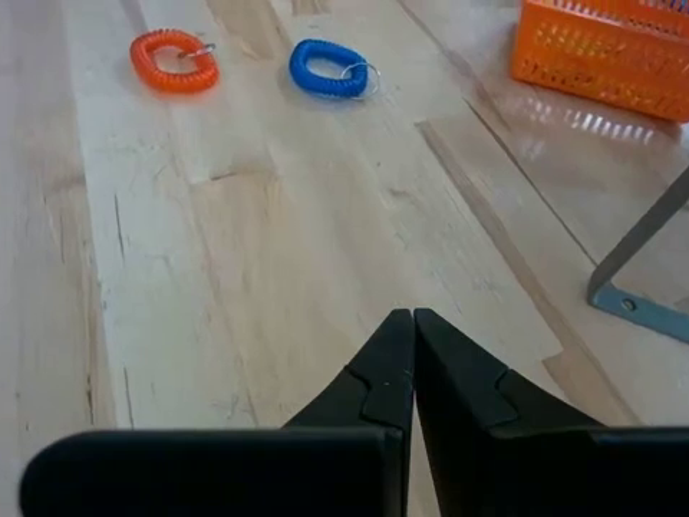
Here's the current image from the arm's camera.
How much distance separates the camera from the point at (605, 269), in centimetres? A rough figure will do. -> 20 centimetres
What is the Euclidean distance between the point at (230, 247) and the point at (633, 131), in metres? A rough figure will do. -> 0.27 metres
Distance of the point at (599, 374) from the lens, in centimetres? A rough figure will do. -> 20 centimetres
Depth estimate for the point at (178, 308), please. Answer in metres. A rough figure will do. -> 0.20 metres
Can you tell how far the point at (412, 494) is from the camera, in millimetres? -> 166 millimetres
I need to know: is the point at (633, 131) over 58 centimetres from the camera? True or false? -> False
